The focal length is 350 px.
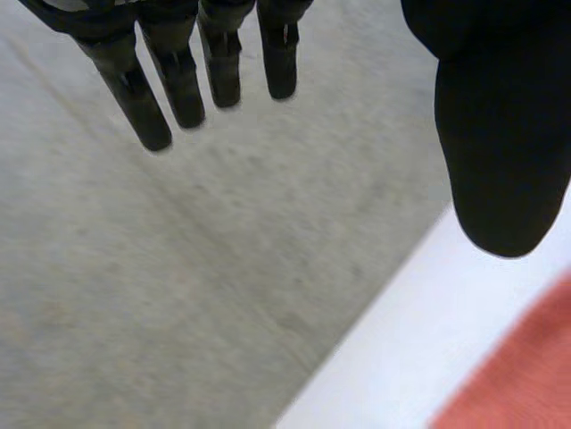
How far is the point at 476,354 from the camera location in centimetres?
40.8

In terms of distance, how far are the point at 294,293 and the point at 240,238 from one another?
0.514ft

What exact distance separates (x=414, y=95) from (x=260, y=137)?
463 millimetres

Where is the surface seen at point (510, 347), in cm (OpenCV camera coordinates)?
(20.2, 11.6, 31.2)

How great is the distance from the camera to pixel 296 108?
0.810m

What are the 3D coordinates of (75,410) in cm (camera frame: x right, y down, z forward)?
(-33.6, 30.7, 55.2)

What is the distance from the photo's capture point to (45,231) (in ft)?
1.953

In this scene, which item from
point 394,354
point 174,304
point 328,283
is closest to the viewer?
point 394,354

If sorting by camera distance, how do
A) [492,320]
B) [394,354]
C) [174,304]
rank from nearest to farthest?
[492,320] < [394,354] < [174,304]

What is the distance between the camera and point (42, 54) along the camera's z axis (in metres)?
0.662

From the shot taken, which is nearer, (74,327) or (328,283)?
(74,327)

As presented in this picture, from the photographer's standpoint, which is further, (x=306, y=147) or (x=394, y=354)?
(x=306, y=147)

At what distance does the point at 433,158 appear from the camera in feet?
2.977

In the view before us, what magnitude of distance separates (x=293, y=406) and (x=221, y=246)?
32.6cm

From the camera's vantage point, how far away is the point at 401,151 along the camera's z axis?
88.0 centimetres

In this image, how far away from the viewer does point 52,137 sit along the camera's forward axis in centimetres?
63.3

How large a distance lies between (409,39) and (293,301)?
79.4 cm

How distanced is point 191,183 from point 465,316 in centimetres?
52.6

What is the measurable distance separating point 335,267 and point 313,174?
211 mm

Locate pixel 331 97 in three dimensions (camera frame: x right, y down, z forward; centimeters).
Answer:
(10.9, -29.0, 84.8)

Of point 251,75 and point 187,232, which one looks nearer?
point 187,232

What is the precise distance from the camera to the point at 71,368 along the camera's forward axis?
56.3 centimetres

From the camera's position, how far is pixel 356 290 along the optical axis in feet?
2.471
